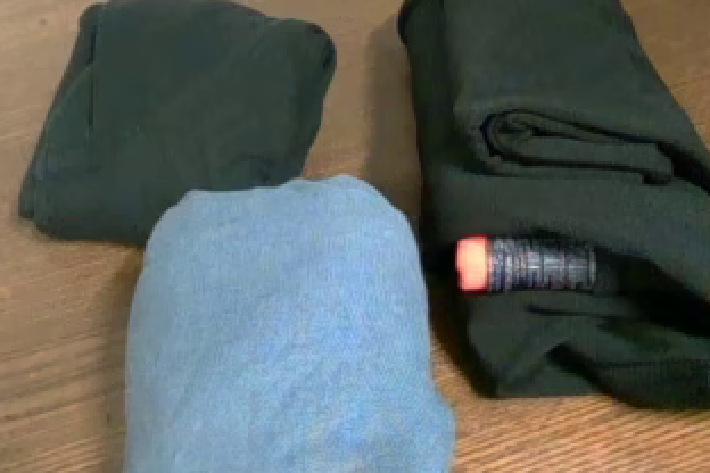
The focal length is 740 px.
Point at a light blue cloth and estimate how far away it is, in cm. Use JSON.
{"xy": [287, 451], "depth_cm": 18.3}
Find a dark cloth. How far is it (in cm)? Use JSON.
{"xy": [560, 148], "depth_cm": 25.9}
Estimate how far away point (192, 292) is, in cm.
21.7
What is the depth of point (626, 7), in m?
0.41
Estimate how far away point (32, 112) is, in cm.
40.0
